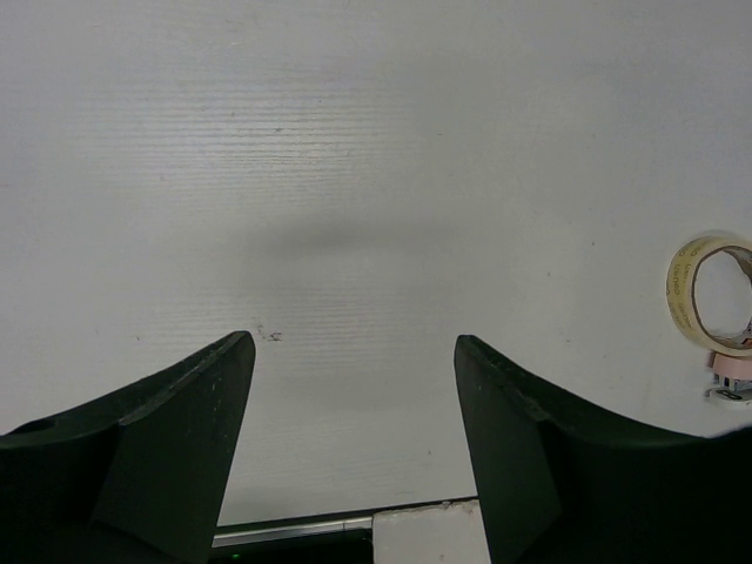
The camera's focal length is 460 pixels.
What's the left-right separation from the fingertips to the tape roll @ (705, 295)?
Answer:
0.263 m right to line up with the tape roll @ (705, 295).
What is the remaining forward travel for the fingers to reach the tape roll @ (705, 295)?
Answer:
I'd say 0.139 m.
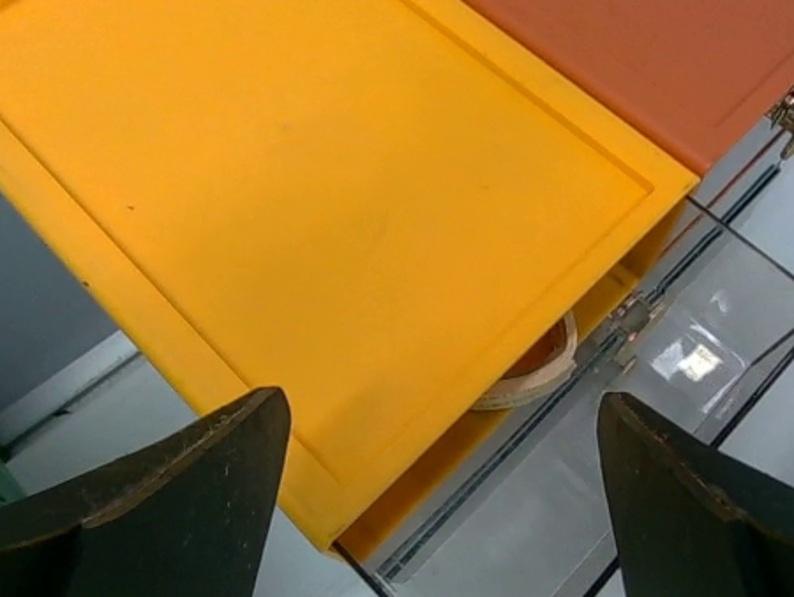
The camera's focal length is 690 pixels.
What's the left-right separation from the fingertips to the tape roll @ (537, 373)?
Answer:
0.030 m right to line up with the tape roll @ (537, 373).
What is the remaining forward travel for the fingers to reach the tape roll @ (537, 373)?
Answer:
I'd say 0.063 m.
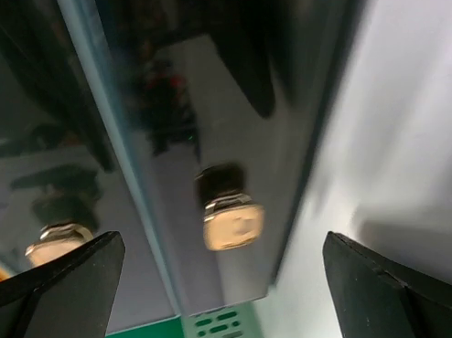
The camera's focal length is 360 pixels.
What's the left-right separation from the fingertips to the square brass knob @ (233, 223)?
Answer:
0.005 m right to line up with the square brass knob @ (233, 223).
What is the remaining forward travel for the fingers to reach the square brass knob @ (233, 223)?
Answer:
I'd say 0.018 m.
